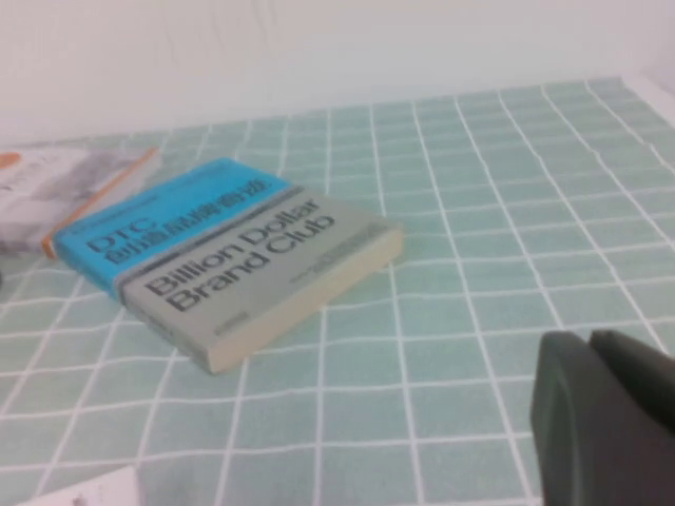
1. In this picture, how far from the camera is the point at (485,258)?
455 millimeters
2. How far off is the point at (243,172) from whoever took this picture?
578 millimeters
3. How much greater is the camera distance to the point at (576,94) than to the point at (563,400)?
619 millimeters
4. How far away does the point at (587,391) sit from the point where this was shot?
91 millimeters
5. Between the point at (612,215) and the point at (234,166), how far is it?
325 millimeters
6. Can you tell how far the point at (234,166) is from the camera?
593 millimeters
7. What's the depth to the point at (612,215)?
486 millimeters
